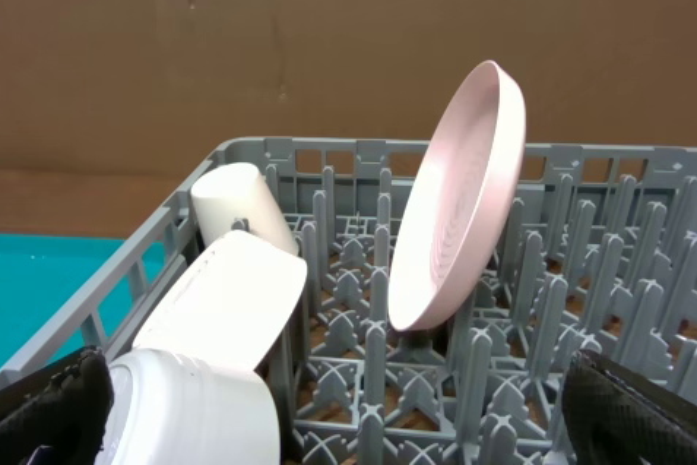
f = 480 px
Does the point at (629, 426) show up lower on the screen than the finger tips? Yes.
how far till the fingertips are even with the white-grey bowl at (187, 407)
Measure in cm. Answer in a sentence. Only counting the approach direction, the white-grey bowl at (187, 407) is forward of the fingertip plane by 4 cm.
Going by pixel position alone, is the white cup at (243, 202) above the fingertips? Yes.
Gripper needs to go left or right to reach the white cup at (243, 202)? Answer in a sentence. The white cup at (243, 202) is positioned to the gripper's left.
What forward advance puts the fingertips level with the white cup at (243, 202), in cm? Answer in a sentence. The remaining forward travel before the fingers are even with the white cup at (243, 202) is 26 cm.
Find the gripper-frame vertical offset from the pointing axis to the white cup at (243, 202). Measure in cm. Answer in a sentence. The TCP, moving up or down in the gripper's frame to center on the white cup at (243, 202), needs to go 8 cm down.
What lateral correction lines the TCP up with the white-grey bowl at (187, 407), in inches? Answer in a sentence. Measured sideways from the fingers, the position of the white-grey bowl at (187, 407) is 2 in left.
